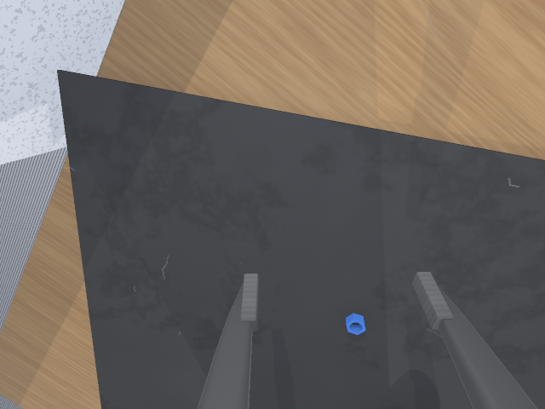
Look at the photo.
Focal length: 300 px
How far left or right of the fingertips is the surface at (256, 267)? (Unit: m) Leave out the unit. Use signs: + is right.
-0.04
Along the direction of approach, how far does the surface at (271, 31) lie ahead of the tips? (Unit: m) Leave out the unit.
0.06
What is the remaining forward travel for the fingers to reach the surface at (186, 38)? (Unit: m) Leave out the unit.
0.06
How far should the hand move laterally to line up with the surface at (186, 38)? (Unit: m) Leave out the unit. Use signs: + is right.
-0.07
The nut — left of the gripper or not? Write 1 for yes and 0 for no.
0
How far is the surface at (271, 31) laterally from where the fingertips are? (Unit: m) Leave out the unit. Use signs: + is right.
-0.03
